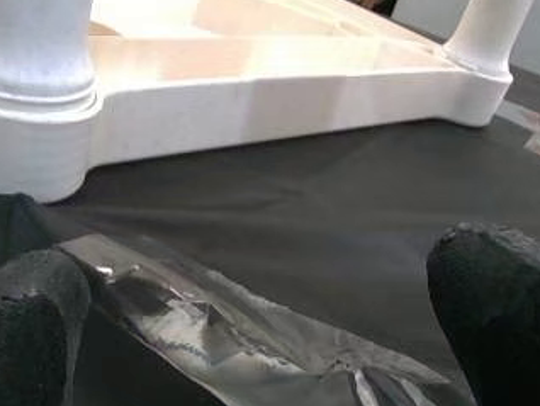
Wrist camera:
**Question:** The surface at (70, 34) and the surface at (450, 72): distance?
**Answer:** The Euclidean distance from the surface at (70, 34) to the surface at (450, 72) measures 31.7 cm.

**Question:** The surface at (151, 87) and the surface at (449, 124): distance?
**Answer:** The Euclidean distance from the surface at (151, 87) to the surface at (449, 124) measures 28.3 cm.

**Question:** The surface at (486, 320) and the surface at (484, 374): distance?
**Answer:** The Euclidean distance from the surface at (486, 320) to the surface at (484, 374) measures 0.7 cm.

